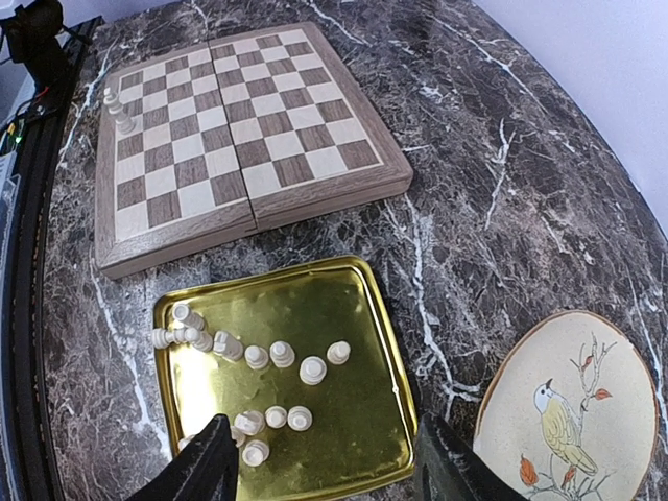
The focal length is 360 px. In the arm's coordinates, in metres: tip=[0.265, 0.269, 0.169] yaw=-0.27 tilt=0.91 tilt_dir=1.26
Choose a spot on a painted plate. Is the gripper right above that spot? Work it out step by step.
Painted plate: pixel (567, 427)
Where the gripper would land: (315, 423)
Error right in the picture ≈ 0.205 m
Error up in the picture ≈ -0.024 m
Picture right, in the arm's axes = (cos(yaw), sin(yaw)) = (cos(-0.27), sin(-0.27)) = (0.964, -0.267)
Picture up, in the arm's axes = (-sin(yaw), cos(yaw)) = (0.267, 0.964)
Move = error right · picture right + error up · picture up = 0.205 · (0.964, -0.267) + (-0.024) · (0.267, 0.964) = (0.191, -0.078) m
New position = tip + move = (0.265, 0.269) + (0.191, -0.078) = (0.456, 0.191) m
Distance to move = √(0.191² + (-0.078)²) = 0.206 m
Lined up (within 0.02 m)? 0.206 ≥ 0.02, so no
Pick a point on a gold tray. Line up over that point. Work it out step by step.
Gold tray: pixel (314, 305)
Where the gripper would land: (315, 423)
Error right in the picture ≈ -0.001 m
Error up in the picture ≈ 0.090 m
Picture right, in the arm's axes = (cos(yaw), sin(yaw)) = (cos(-0.27), sin(-0.27)) = (0.964, -0.267)
Picture up, in the arm's axes = (-sin(yaw), cos(yaw)) = (0.267, 0.964)
Move = error right · picture right + error up · picture up = -0.001 · (0.964, -0.267) + 0.090 · (0.267, 0.964) = (0.023, 0.087) m
New position = tip + move = (0.265, 0.269) + (0.023, 0.087) = (0.288, 0.356) m
Distance to move = √(0.023² + 0.087²) = 0.090 m
Lined up before the move (within 0.02 m)? 0.090 ≥ 0.02, so no
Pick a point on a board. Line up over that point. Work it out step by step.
Board: pixel (256, 136)
Where the gripper would land: (315, 423)
Error right in the picture ≈ -0.058 m
Error up in the picture ≈ 0.242 m
Picture right, in the arm's axes = (cos(yaw), sin(yaw)) = (cos(-0.27), sin(-0.27)) = (0.964, -0.267)
Picture up, in the arm's axes = (-sin(yaw), cos(yaw)) = (0.267, 0.964)
Move = error right · picture right + error up · picture up = -0.058 · (0.964, -0.267) + 0.242 · (0.267, 0.964) = (0.009, 0.249) m
New position = tip + move = (0.265, 0.269) + (0.009, 0.249) = (0.274, 0.518) m
Distance to move = √(0.009² + 0.249²) = 0.249 m
Lined up before the move (within 0.02 m)? 0.249 ≥ 0.02, so no
